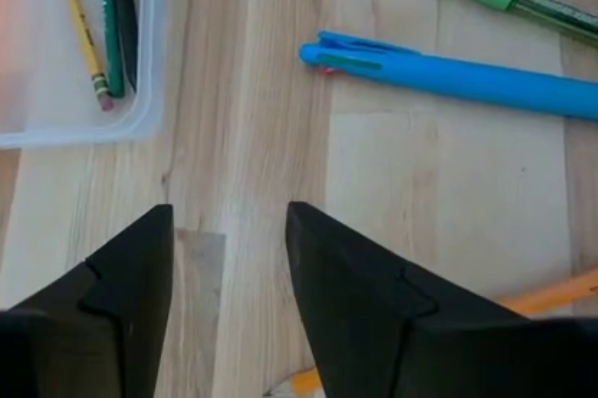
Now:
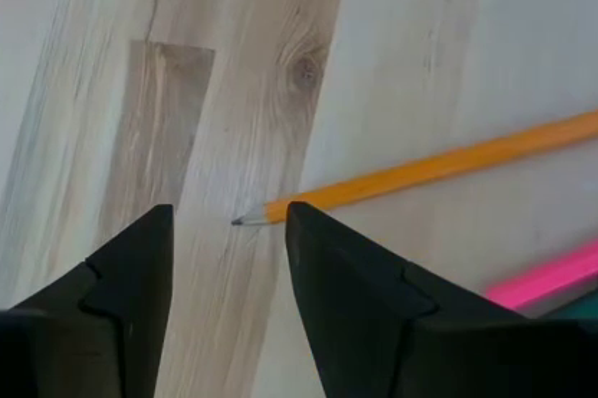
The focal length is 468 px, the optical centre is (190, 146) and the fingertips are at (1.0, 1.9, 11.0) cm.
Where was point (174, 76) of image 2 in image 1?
[193, 260]
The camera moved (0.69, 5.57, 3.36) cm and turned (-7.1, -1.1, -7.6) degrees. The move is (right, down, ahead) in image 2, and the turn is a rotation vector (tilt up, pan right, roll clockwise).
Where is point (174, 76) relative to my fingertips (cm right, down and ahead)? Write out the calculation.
In image 1: (193, 260)
Lens distortion: small
With the camera's turn undone = (193, 260) rotated by (7.1, 1.1, 7.6) degrees = (191, 200)
Shift in y = 200 − 76 = 124 px
Pixels from centre = 200 − 146 = 54 px
Depth = (focal length × move down − pixels from centre × move ahead) ÷ shift = (468 × 5.57 − 54 × 3.36) ÷ 124 = (2606.76 − 181.44) ÷ 124 = 2425.32 ÷ 124 = 19.6 cm
Right of the camera = (x − centre x) × depth ÷ focal length = (174 − 190) × 19.6 ÷ 468 = -0.7 cm
Down from the camera = (y − centre y) × depth ÷ focal length = (76 − 146) × 19.6 ÷ 468 = -2.9 cm
From the fingertips = (right, down, depth) − fingertips = (-0.7, -2.9, 19.6) − (1.0, 1.9, 11.0) = (-1.7, -4.8, 8.6) cm
If I closed now, would that point be between the fingertips? no
